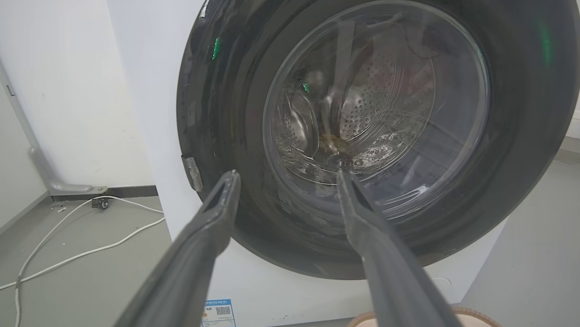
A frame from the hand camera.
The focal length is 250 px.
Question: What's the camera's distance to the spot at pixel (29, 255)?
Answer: Approx. 789 mm.

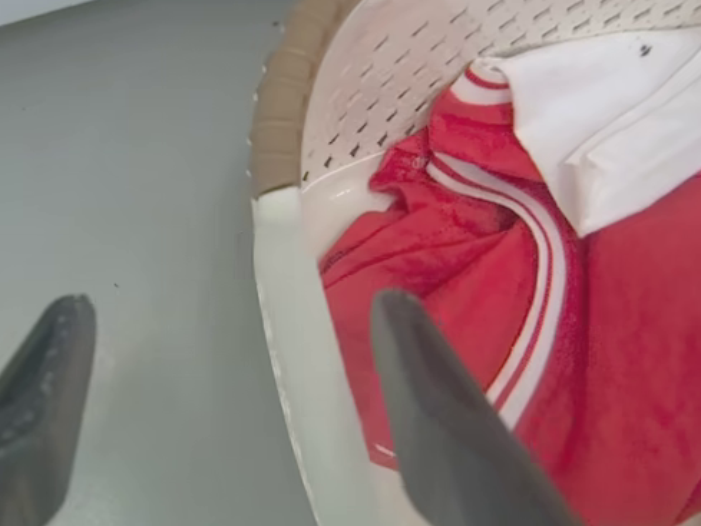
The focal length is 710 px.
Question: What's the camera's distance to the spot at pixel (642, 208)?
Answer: Approx. 290 mm.

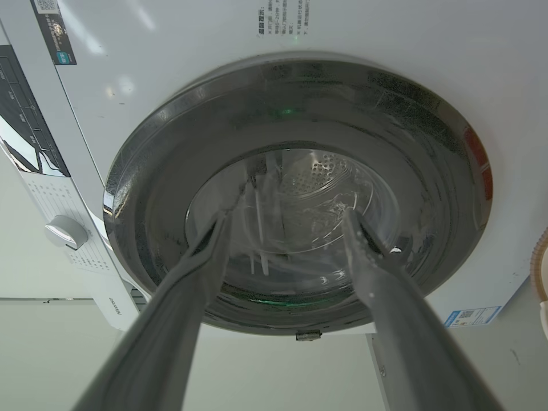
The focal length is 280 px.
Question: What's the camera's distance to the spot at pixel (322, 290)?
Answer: Approx. 508 mm.

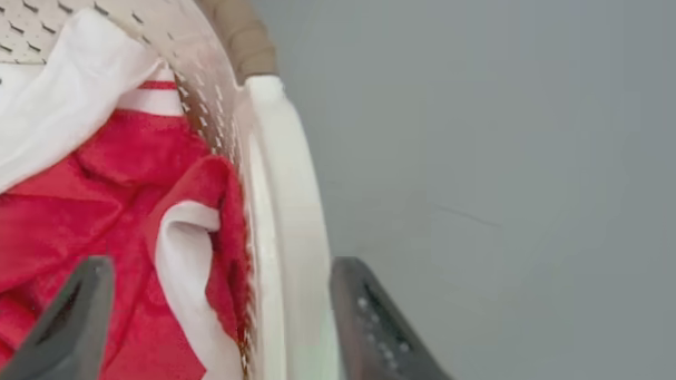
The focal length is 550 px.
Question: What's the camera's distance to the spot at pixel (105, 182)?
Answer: Approx. 225 mm.

